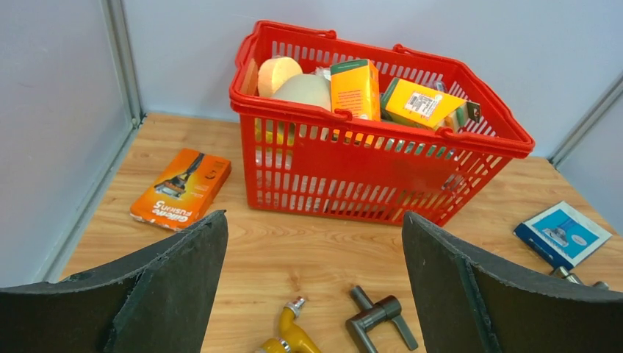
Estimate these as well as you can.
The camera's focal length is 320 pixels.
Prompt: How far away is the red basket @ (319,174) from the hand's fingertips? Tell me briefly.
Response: The fingertips are 35.5 centimeters from the red basket.

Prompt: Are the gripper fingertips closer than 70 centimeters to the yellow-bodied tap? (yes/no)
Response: yes

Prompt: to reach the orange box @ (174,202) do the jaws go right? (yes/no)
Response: no

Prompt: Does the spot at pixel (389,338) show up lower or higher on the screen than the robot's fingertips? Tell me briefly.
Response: In the photo, the spot at pixel (389,338) appears lower than the robot's fingertips.

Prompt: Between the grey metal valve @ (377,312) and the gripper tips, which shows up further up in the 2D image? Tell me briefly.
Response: In the 2D image, the gripper tips appear further up.

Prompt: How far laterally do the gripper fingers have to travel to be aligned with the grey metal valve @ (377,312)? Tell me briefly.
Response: Just about 8.6 centimeters to the right.

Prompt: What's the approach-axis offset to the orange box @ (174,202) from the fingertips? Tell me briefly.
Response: Approximately 21.9 centimeters.

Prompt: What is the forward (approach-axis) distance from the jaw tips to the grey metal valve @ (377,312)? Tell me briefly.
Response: The grey metal valve @ (377,312): 5.5 centimeters.

